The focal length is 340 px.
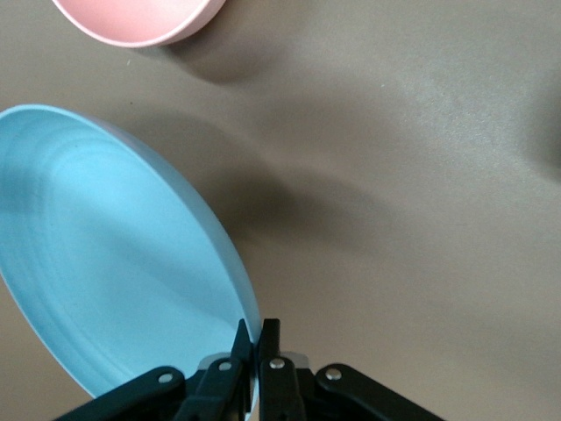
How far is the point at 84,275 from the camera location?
197 mm

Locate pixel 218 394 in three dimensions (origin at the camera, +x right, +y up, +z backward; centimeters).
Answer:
(-1.8, -5.2, -9.7)

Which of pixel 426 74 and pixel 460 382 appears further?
pixel 460 382

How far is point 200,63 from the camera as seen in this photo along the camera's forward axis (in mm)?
252

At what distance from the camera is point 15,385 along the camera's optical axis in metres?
0.42

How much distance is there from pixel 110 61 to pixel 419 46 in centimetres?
23.3

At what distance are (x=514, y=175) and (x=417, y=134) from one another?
6.7 cm

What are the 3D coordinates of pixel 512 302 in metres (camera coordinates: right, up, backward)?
(0.164, -0.064, -0.240)

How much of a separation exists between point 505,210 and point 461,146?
5.3 centimetres

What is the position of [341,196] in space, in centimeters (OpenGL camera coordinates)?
(4.3, 1.1, -25.1)

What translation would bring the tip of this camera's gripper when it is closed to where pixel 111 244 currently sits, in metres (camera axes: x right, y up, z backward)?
(-0.082, 0.042, -0.020)

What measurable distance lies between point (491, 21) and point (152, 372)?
0.25 m

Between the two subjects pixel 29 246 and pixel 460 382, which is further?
pixel 460 382

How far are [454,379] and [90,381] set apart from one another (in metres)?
0.26

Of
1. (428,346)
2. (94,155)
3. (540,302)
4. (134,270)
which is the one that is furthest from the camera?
(428,346)

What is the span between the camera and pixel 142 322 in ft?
0.65

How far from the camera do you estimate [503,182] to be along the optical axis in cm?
22.1

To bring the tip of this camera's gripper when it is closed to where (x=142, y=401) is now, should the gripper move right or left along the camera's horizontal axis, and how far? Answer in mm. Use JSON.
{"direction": "left", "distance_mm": 30}

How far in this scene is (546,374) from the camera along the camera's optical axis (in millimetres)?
247

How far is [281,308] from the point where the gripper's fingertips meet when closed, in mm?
129

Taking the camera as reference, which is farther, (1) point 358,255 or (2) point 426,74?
(1) point 358,255

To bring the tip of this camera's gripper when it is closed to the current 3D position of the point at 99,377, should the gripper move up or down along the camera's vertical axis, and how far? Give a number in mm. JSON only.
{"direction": "down", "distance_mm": 39}

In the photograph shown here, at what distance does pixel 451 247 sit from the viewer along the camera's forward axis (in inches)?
9.47

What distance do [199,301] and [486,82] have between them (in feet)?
0.70

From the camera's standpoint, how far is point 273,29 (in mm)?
232

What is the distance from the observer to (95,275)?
0.20 metres

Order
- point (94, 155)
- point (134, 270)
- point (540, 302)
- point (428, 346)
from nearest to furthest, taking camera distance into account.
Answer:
point (94, 155) → point (134, 270) → point (540, 302) → point (428, 346)
